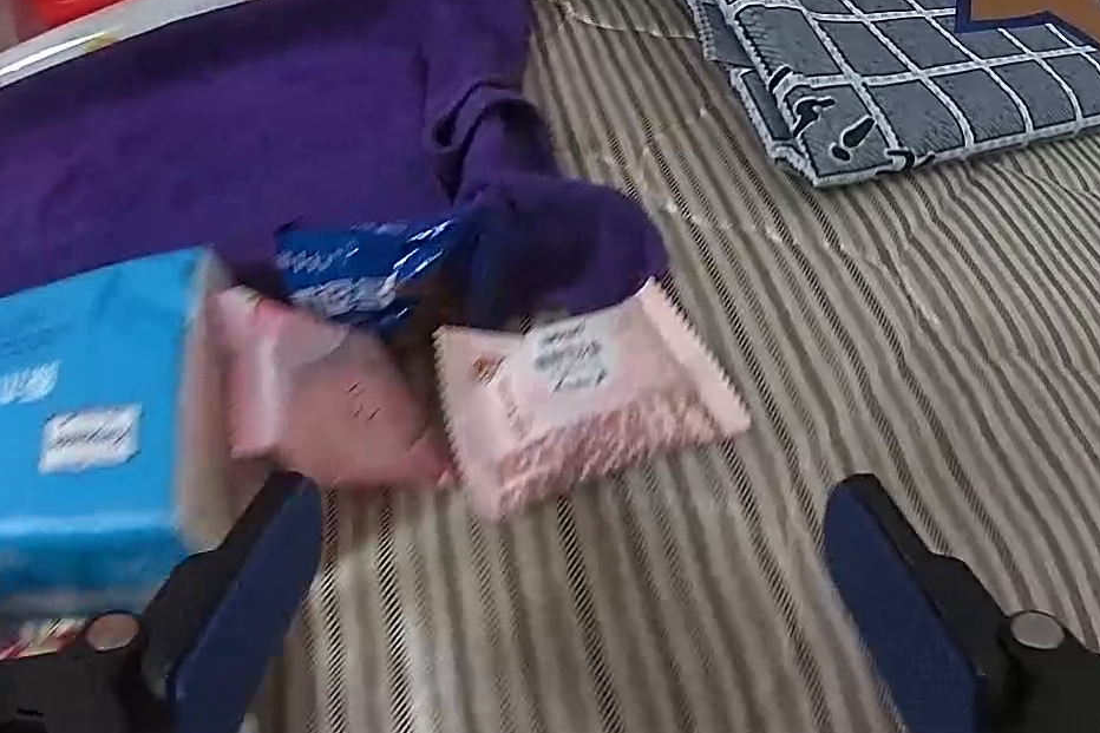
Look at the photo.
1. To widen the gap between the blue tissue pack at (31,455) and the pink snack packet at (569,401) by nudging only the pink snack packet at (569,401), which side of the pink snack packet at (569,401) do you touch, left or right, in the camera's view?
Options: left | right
left
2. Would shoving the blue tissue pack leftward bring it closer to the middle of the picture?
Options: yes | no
no
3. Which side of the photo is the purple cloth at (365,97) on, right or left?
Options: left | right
left
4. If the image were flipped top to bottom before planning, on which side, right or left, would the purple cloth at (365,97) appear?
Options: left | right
left
